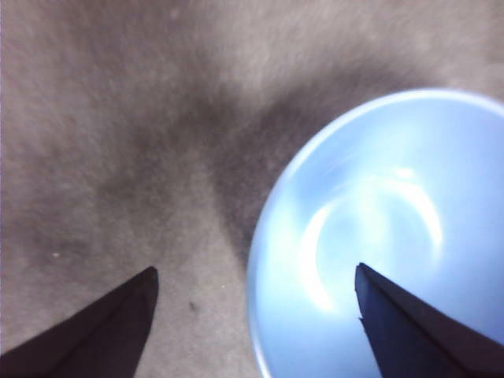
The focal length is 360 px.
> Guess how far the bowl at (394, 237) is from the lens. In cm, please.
17.0 cm
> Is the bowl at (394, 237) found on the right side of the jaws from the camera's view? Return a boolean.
true
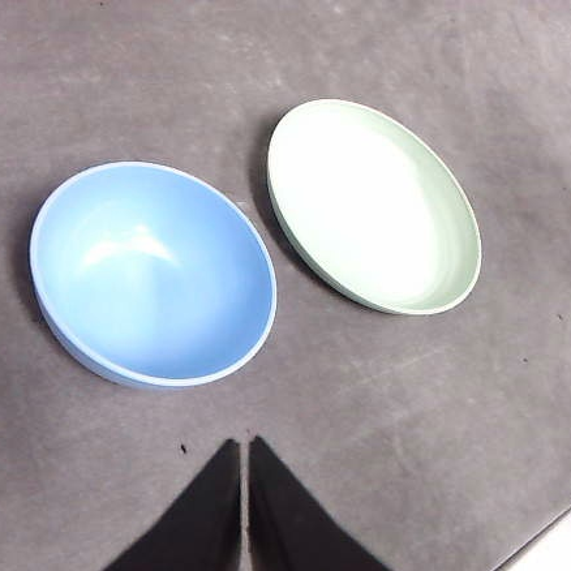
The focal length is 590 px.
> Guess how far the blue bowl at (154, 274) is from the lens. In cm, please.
36.8 cm
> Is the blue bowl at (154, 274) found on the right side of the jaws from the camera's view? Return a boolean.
false
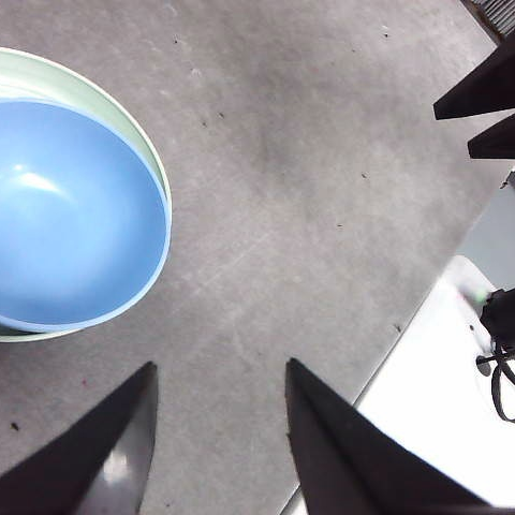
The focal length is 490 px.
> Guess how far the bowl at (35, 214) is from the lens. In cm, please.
30.7 cm
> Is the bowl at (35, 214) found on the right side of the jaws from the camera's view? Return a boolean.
false
